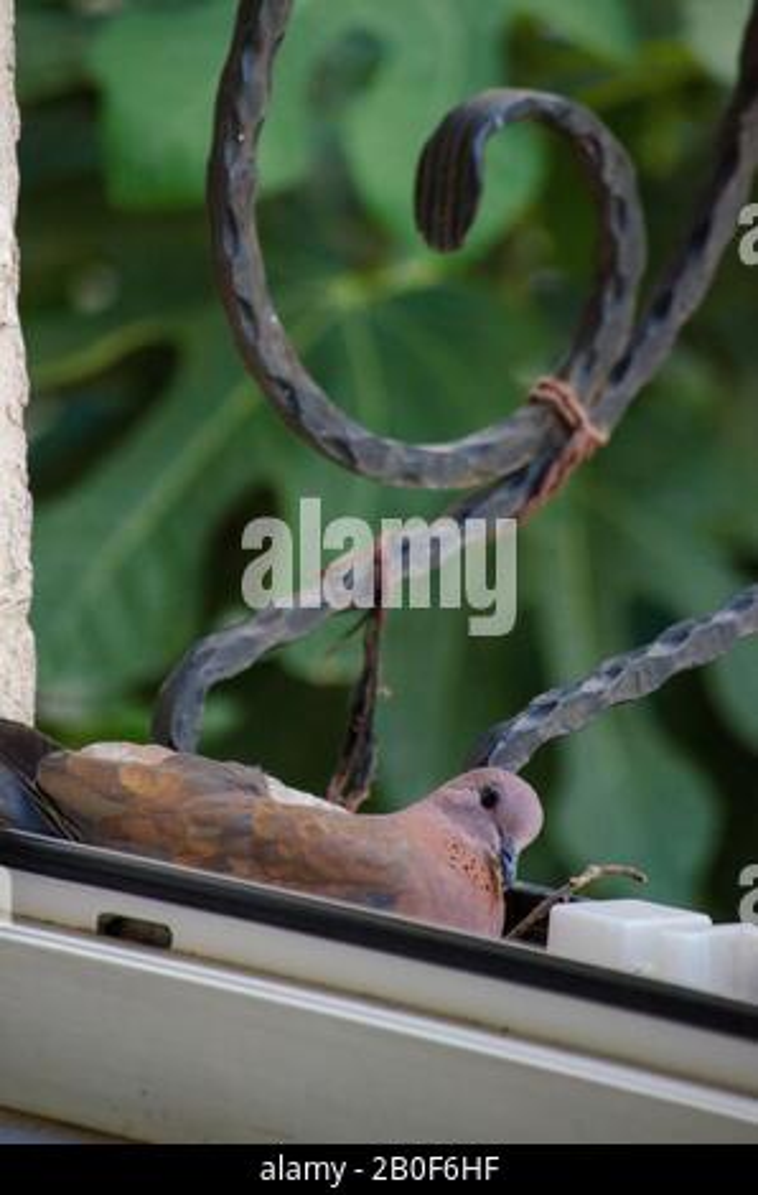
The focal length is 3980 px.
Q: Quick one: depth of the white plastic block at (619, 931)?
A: 122cm.
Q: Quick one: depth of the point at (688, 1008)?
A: 115cm.
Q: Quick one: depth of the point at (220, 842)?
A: 125cm.
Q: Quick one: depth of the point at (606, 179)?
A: 153cm.
